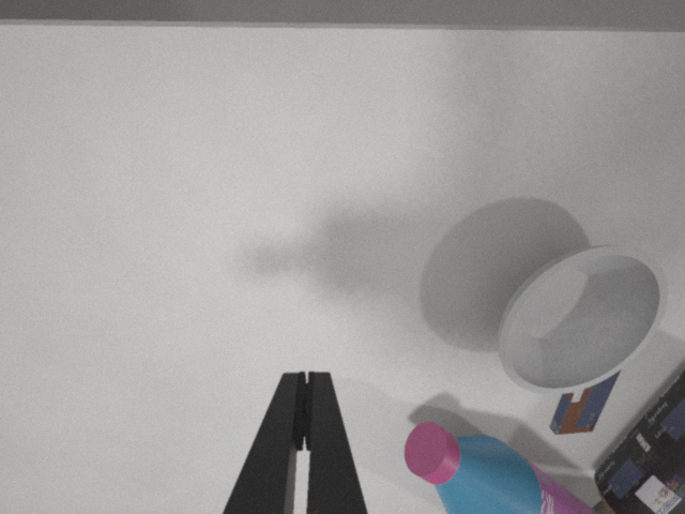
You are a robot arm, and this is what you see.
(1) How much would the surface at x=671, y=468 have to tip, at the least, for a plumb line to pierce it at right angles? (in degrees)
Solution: 74
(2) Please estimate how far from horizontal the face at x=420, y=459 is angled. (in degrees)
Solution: 90
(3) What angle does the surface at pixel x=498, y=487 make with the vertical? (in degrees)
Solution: 44
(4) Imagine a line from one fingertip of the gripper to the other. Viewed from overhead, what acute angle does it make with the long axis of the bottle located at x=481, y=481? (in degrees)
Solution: 45
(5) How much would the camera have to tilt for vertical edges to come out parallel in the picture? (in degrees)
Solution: 64
